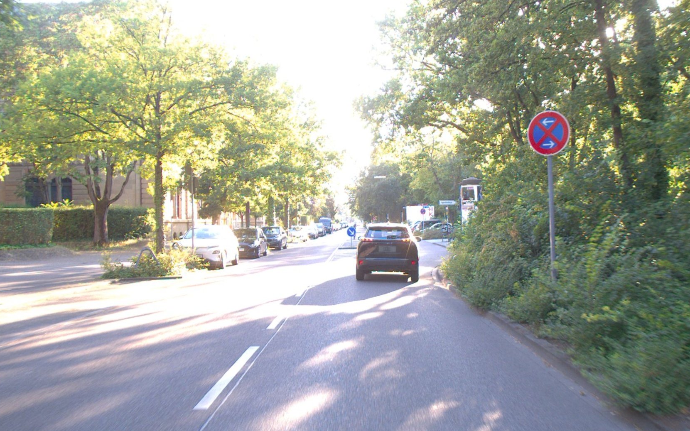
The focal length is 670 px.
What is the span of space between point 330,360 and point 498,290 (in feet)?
16.0

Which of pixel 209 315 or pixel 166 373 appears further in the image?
pixel 209 315

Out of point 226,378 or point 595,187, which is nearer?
point 226,378

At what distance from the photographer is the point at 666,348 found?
17.9 feet

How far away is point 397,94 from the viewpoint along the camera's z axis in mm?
30567

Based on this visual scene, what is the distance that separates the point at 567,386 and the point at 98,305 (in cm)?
1008

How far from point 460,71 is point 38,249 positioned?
71.1 feet

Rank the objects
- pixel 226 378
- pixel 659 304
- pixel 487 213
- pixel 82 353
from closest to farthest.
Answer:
pixel 659 304 → pixel 226 378 → pixel 82 353 → pixel 487 213

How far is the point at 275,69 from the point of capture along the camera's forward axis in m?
21.8

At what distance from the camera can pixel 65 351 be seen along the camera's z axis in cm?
853

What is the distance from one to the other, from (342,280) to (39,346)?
9.89 m

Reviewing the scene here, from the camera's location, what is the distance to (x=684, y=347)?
5611 mm

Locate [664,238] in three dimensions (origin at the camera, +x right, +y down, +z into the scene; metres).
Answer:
(3.86, 0.27, 7.97)

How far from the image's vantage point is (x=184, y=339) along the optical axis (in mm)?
9147

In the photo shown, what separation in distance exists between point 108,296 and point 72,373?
27.1ft

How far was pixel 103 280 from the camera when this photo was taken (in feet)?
61.8

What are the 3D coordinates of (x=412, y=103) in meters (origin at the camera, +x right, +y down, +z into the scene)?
(3.04, -4.81, 30.10)

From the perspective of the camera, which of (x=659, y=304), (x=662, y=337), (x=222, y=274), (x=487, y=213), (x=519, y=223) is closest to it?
(x=662, y=337)

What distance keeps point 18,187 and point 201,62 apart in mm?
46066

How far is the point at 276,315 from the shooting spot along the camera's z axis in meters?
11.4

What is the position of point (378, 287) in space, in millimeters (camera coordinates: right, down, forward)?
(811, 1680, 16341)

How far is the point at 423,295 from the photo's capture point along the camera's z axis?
579 inches

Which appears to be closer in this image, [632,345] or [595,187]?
[632,345]
